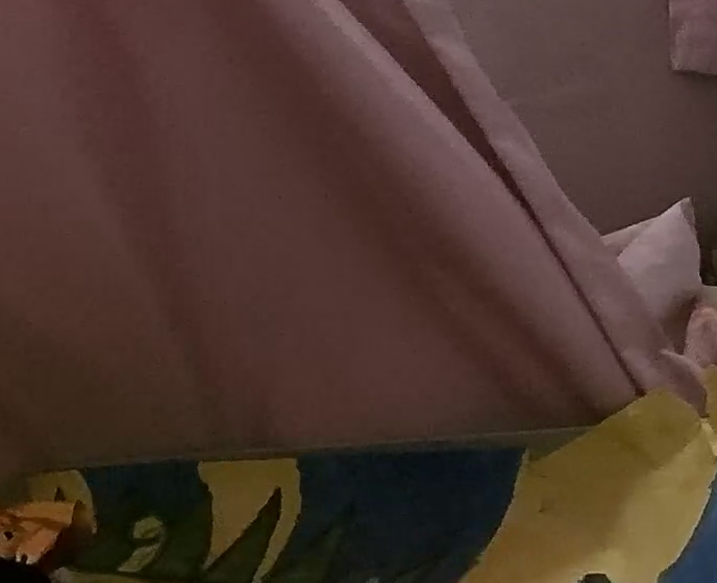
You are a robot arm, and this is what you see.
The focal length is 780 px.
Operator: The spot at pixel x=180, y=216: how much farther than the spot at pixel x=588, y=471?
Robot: 8.2 centimeters.
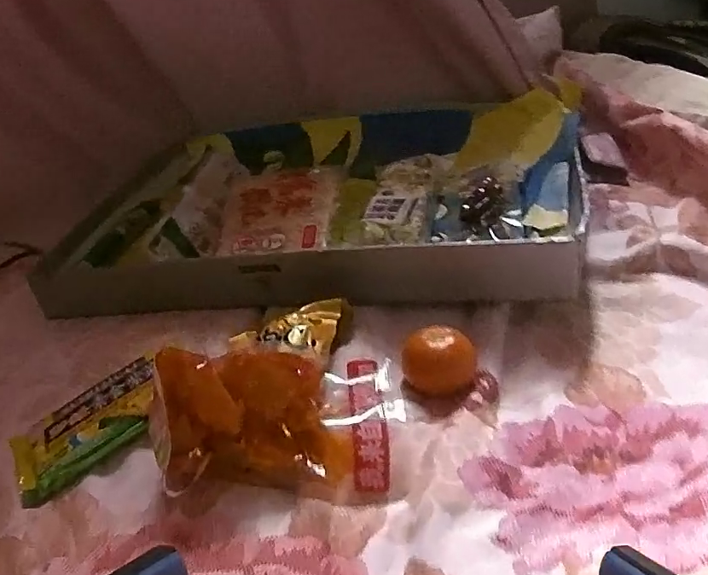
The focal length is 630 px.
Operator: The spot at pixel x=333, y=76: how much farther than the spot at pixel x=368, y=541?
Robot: 33.8 centimeters.
